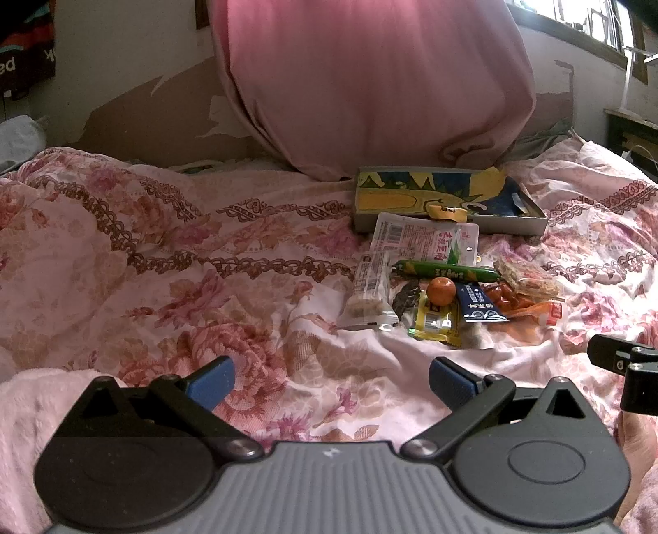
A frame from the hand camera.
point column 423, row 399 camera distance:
10 inches
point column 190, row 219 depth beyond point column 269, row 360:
10 inches
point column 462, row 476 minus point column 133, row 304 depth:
-13 inches
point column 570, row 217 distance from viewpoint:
19 inches
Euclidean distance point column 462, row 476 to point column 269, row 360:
11 inches
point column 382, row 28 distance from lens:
23 inches
